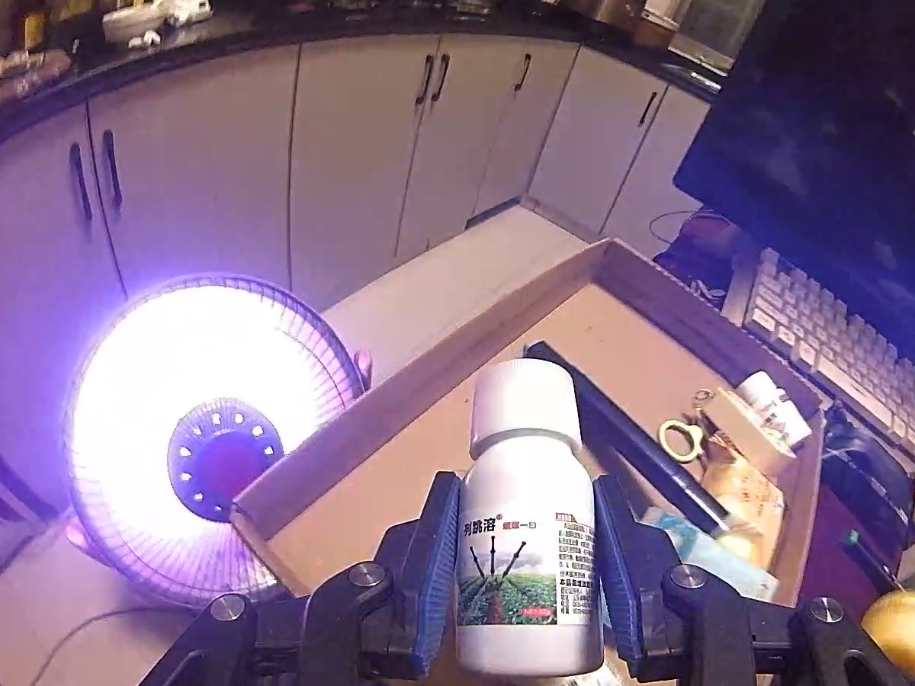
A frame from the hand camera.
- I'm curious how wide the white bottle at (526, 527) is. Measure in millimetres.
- 30 millimetres.
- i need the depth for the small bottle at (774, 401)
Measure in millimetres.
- 278 millimetres.
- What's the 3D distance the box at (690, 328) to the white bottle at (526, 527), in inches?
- 10.3 inches.
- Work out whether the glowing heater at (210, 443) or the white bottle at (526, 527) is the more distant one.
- The glowing heater.
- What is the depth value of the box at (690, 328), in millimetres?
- 321 millimetres.
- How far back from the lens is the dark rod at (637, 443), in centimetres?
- 22.0 centimetres.
